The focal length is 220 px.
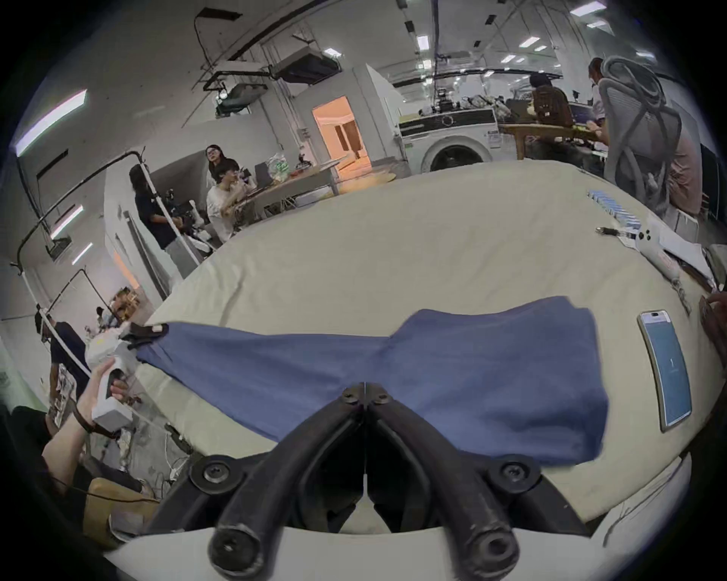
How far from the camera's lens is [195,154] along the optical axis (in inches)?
122.74

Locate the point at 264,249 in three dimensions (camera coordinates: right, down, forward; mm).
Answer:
(-352, -148, 710)

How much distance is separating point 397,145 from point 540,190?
5787 mm

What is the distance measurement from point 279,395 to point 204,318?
0.400 metres

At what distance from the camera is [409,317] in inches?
10.06

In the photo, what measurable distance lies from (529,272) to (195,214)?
3.672 meters

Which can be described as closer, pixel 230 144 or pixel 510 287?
pixel 510 287

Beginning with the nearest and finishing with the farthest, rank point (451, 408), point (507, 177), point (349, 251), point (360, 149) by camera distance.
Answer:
point (451, 408) < point (349, 251) < point (507, 177) < point (360, 149)

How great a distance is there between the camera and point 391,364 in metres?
0.207

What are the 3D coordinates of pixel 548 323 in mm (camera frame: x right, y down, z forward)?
(194, 34, 169)

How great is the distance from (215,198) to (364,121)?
5099 millimetres

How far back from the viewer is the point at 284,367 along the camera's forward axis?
0.249 metres

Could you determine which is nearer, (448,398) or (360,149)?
(448,398)

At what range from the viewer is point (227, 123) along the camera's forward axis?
11.685 ft

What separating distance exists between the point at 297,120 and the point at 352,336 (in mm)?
6767

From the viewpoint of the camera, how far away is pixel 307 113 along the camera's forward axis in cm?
459.5

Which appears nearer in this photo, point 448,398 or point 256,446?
point 448,398

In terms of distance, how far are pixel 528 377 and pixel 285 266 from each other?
20.57 inches

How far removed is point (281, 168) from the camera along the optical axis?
1167mm

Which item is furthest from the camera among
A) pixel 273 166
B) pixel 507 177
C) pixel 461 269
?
pixel 273 166

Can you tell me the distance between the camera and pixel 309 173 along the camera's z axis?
1130 mm

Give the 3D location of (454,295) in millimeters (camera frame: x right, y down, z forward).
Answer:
(117, 6, 263)

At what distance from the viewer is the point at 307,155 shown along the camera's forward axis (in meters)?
5.106
